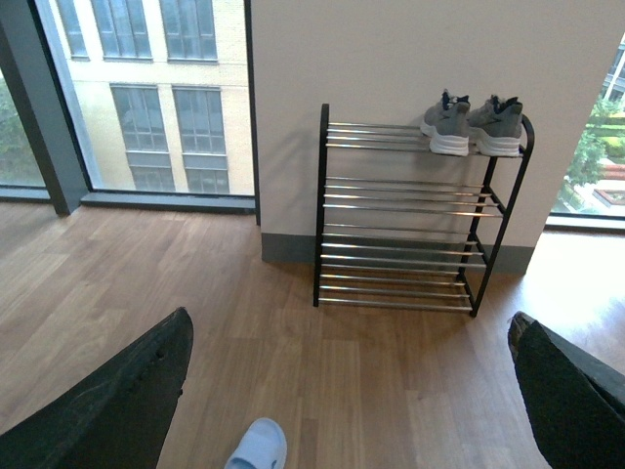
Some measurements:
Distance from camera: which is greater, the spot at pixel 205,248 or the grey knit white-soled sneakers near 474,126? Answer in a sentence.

Between the grey knit white-soled sneakers near 474,126 and the spot at pixel 205,248, the one that lies farther from the camera is the spot at pixel 205,248.

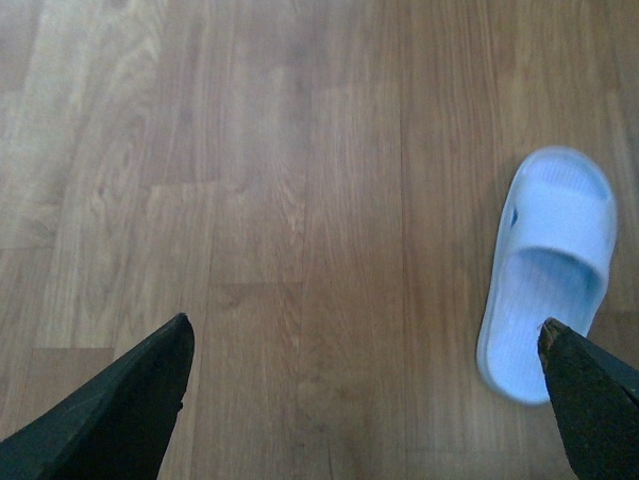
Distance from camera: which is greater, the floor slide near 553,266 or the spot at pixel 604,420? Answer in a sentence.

Between the spot at pixel 604,420 and the floor slide near 553,266, the one that lies farther from the camera is the floor slide near 553,266.

